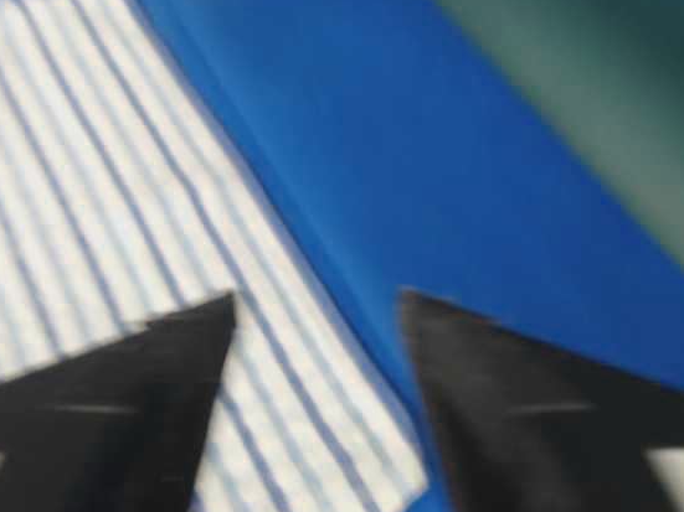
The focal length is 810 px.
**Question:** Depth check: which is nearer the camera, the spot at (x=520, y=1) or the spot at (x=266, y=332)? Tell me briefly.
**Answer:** The spot at (x=266, y=332), by the look of it.

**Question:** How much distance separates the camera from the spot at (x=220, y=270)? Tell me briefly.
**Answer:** About 353 millimeters from the camera.

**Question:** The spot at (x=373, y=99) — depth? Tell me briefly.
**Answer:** Looks like 415 millimeters.

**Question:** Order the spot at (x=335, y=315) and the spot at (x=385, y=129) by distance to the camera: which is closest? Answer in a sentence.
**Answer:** The spot at (x=335, y=315) is the nearer one.

